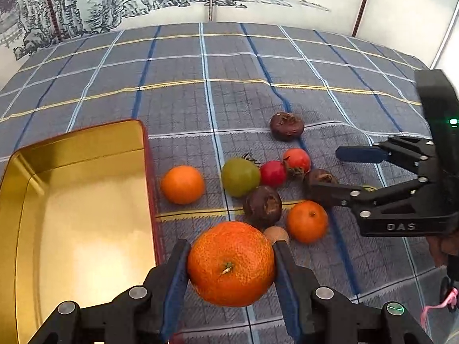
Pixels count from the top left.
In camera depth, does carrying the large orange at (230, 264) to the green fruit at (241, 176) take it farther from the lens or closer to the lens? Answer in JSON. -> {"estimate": "farther"}
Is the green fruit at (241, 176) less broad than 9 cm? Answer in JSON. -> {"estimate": true}
